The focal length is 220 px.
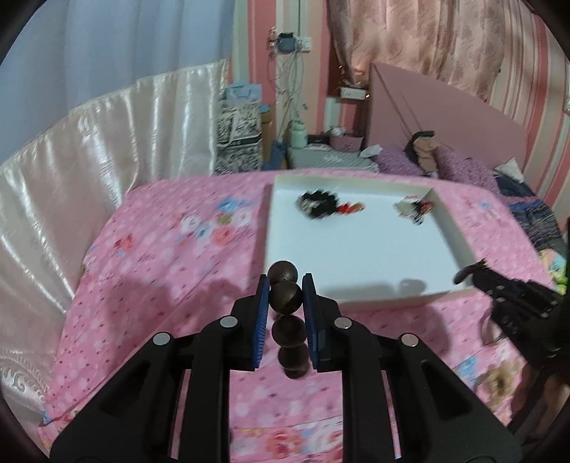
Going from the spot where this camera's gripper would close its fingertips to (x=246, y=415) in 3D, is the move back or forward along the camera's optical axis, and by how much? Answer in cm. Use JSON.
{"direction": "forward", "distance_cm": 3.4}

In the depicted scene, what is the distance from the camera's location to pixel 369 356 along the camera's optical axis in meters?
0.056

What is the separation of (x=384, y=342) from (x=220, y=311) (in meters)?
0.225

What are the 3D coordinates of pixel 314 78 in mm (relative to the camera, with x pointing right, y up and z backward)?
(180, 897, -1091)

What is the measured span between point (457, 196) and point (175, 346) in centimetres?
63.2

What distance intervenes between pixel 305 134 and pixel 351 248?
1.130m

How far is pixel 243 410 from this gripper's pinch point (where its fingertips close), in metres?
0.166

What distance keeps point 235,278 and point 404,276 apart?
243 millimetres

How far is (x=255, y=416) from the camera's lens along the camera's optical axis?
6.48 inches

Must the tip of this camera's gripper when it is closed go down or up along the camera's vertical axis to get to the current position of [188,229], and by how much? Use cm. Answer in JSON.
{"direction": "up", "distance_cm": 3.2}

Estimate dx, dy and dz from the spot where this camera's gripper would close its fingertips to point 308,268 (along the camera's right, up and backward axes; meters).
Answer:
(0.033, -0.021, -0.171)

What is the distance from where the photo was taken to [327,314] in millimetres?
83

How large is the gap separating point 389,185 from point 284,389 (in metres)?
0.405

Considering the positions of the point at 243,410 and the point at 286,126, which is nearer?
the point at 243,410

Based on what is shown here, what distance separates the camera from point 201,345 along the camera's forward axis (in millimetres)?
61

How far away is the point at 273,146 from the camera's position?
1333 mm

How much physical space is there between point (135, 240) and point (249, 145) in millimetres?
730

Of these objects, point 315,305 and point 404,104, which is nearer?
point 315,305

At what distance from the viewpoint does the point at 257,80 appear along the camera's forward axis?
1122mm

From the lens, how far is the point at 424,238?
1.128 ft

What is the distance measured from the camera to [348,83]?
1.084 meters

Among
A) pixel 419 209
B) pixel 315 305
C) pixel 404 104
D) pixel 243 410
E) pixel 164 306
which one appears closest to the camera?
pixel 315 305

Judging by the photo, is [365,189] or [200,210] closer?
[200,210]

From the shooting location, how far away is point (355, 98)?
44.43 inches

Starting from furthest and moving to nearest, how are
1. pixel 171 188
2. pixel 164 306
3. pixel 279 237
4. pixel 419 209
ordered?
pixel 171 188 > pixel 419 209 > pixel 279 237 > pixel 164 306

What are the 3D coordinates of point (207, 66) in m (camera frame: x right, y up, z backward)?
(-0.268, 0.561, -0.574)

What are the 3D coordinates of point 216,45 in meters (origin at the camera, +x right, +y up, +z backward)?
(-0.247, 0.662, -0.564)
